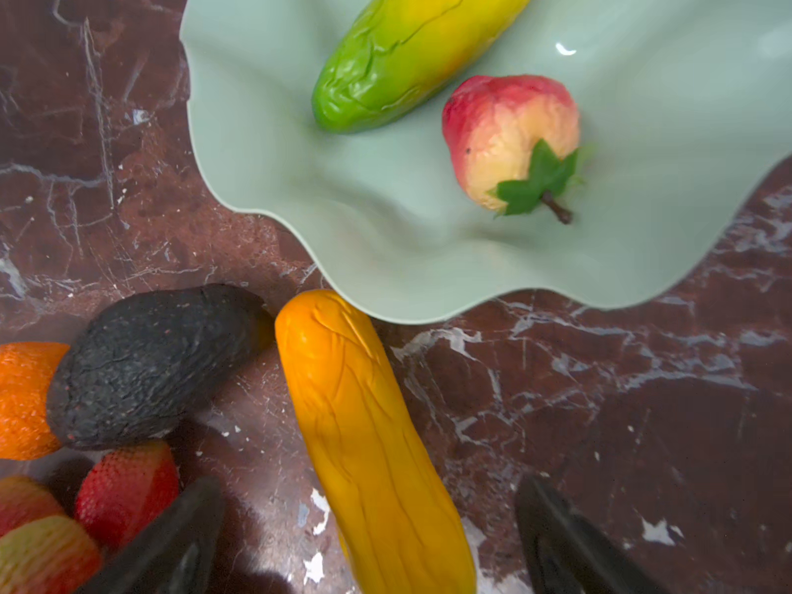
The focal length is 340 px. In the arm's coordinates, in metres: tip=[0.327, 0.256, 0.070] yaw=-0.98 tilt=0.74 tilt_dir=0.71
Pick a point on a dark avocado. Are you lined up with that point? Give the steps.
Dark avocado: pixel (154, 355)
Where the gripper would land if lowered straight down: (368, 473)
Gap right in the image ~ -0.079 m
Gap up in the image ~ 0.037 m
Image right, in the arm's axes = (cos(yaw), sin(yaw)) = (cos(-0.98), sin(-0.98)) = (0.557, -0.830)
Image up, in the arm's axes = (-sin(yaw), cos(yaw)) = (0.830, 0.557)
Move = gap right * image right + gap up * image up = -0.079 * (0.557, -0.830) + 0.037 * (0.830, 0.557) = (-0.013, 0.086) m
New position = tip + move = (0.327, 0.256) + (-0.013, 0.086) = (0.314, 0.342) m
Distance to move = sqrt((-0.013)**2 + 0.086**2) = 0.087 m
Lined up (within 0.02 m)? 0.087 >= 0.02, so no
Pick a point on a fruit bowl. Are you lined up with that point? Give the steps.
Fruit bowl: pixel (692, 79)
Where the gripper would land if lowered straight down: (368, 473)
Gap right in the image ~ 0.128 m
Gap up in the image ~ 0.133 m
Image right, in the arm's axes = (cos(yaw), sin(yaw)) = (cos(-0.98), sin(-0.98)) = (0.557, -0.830)
Image up, in the arm's axes = (-sin(yaw), cos(yaw)) = (0.830, 0.557)
Move = gap right * image right + gap up * image up = 0.128 * (0.557, -0.830) + 0.133 * (0.830, 0.557) = (0.182, -0.032) m
New position = tip + move = (0.327, 0.256) + (0.182, -0.032) = (0.509, 0.224) m
Distance to move = sqrt(0.182**2 + (-0.032)**2) = 0.185 m
Lined up (within 0.02 m)? 0.185 >= 0.02, so no
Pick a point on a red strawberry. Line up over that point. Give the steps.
Red strawberry: pixel (131, 485)
Where the gripper would land if lowered straight down: (368, 473)
Gap right in the image ~ -0.093 m
Gap up in the image ~ -0.008 m
Image right, in the arm's axes = (cos(yaw), sin(yaw)) = (cos(-0.98), sin(-0.98)) = (0.557, -0.830)
Image up, in the arm's axes = (-sin(yaw), cos(yaw)) = (0.830, 0.557)
Move = gap right * image right + gap up * image up = -0.093 * (0.557, -0.830) + (-0.008) * (0.830, 0.557) = (-0.058, 0.073) m
New position = tip + move = (0.327, 0.256) + (-0.058, 0.073) = (0.269, 0.329) m
Distance to move = sqrt((-0.058)**2 + 0.073**2) = 0.093 m
Lined up before moving (within 0.02 m)? 0.093 >= 0.02, so no
